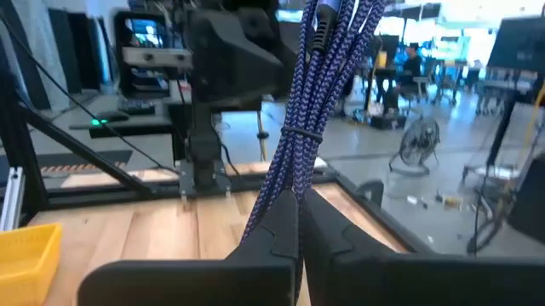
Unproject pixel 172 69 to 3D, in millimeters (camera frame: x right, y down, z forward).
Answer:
(-72, -62, 201)

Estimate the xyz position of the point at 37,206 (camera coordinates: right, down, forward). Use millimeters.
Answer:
(-501, 111, 587)

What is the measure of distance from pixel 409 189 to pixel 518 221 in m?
0.79

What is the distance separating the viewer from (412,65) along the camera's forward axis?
4507mm

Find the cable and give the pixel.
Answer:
[315, 93]

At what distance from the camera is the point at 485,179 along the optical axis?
2.62m

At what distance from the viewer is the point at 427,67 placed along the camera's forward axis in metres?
4.60

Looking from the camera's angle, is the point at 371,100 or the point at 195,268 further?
the point at 371,100

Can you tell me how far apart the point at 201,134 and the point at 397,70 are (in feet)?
15.11

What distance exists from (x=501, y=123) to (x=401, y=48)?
7.674 feet

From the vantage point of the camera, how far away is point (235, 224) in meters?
0.59

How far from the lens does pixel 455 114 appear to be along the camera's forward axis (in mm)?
5302

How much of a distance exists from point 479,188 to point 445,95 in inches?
131.43

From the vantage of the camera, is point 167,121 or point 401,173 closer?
point 167,121

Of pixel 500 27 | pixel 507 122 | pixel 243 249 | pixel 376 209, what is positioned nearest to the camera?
pixel 243 249

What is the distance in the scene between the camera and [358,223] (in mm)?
615

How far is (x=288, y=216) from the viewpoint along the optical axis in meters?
0.08

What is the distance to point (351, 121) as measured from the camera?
16.113ft
